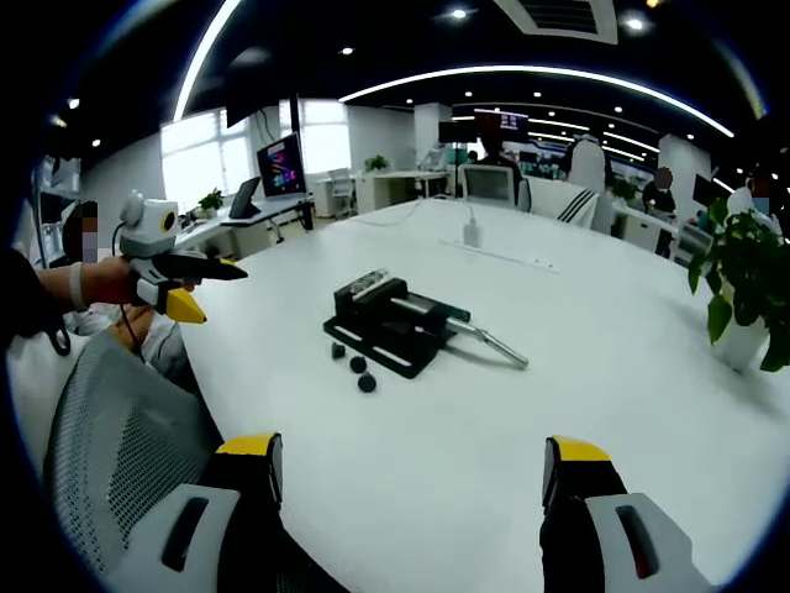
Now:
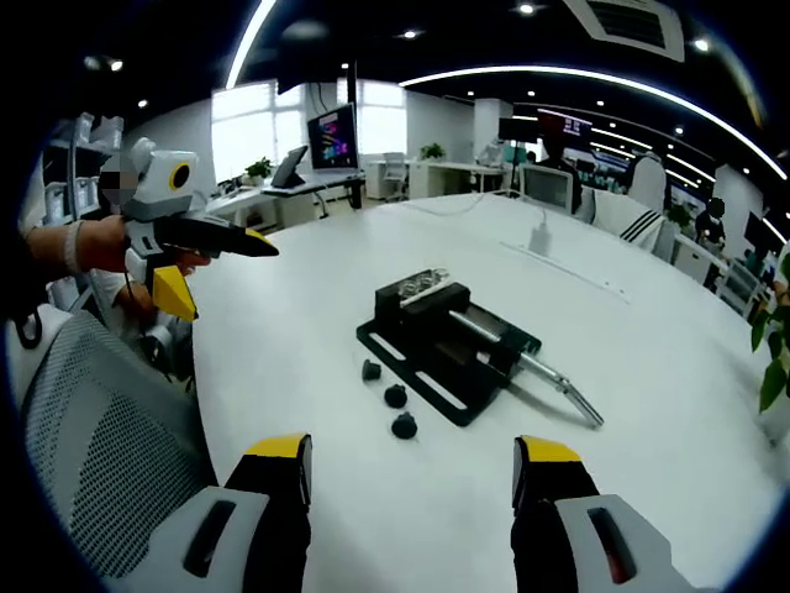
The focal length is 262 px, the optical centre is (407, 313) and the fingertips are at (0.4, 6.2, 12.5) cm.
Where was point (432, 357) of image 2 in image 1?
[382, 334]
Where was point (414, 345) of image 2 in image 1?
[367, 327]
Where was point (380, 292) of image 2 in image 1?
[338, 293]
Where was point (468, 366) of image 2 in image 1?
[408, 334]
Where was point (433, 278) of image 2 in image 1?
[376, 276]
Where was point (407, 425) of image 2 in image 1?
[368, 383]
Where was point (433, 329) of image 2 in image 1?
[380, 313]
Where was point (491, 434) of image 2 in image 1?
[433, 380]
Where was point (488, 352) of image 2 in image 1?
[422, 324]
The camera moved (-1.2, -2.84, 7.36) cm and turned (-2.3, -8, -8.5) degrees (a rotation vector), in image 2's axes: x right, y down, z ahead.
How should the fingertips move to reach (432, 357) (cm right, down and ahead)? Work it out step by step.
Same point in image 1: (382, 334)
Lens distortion: small
With the camera's turn undone = (382, 334) rotated by (2.3, 8, 8.5) degrees = (417, 322)
Disparity in y = 322 - 357 = -35 px
Pixels from centre = 322 - 313 = 9 px
Depth = (focal length · move down - pixels from centre · move ahead) / disparity = (262 · (-2.84) - 9 · 7.36) / (-35) = (-744.08 - 66.24) / (-35) = -810.32 / (-35) = 23.2 cm
Right of the camera = (x - centre x) · depth / focal length = (432 - 407) · 23.2 / 262 = 2.2 cm
Down from the camera = (y - centre y) · depth / focal length = (357 - 313) · 23.2 / 262 = 3.9 cm
Offset = (right, down, depth) - fingertips = (2.2, 3.9, 23.2) - (0.4, 6.2, 12.5) = (1.8, -2.3, 10.7) cm
Between the fingers? no
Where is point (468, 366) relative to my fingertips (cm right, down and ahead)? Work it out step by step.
Same point in image 1: (408, 334)
Lens distortion: small
With the camera's turn undone = (408, 334) rotated by (2.3, 8, 8.5) degrees = (442, 326)
Disparity in y = 326 - 366 = -40 px
Pixels from centre = 326 - 313 = 13 px
Depth = (focal length · move down - pixels from centre · move ahead) / disparity = (262 · (-2.84) - 13 · 7.36) / (-40) = (-744.08 - 95.68) / (-40) = -839.76 / (-40) = 21.0 cm
Right of the camera ≈ 5.0 cm
Down from the camera ≈ 4.4 cm
Offset = (right, down, depth) - fingertips = (5.0, 4.4, 21.0) - (0.4, 6.2, 12.5) = (4.6, -1.8, 8.5) cm
Between the fingers? no
